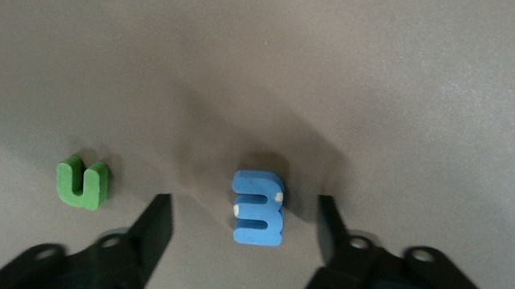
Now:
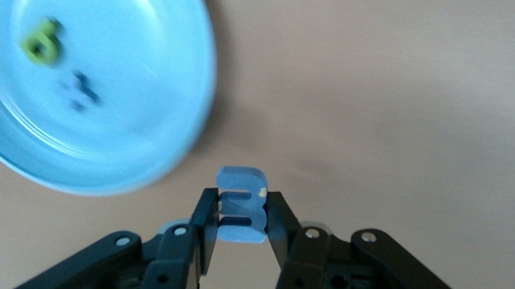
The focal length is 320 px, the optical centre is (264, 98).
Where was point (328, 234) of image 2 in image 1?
on the gripper
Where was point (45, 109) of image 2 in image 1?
out of view
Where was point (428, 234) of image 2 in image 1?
out of view
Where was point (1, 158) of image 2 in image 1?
out of view
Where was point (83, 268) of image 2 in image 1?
on the gripper
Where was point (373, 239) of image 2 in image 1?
on the gripper
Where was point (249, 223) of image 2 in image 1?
moved
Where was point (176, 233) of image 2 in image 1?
on the gripper
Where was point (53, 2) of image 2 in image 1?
out of view
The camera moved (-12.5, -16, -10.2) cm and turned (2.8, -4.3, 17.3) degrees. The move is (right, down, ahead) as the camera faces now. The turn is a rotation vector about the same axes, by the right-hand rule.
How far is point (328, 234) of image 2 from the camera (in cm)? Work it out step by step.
Match in image 1: it moves with the camera, so can't triangulate
Depth ≈ 11.5 cm
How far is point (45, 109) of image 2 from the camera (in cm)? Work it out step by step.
Match in image 1: out of view, so can't triangulate
Depth ≈ 23.8 cm
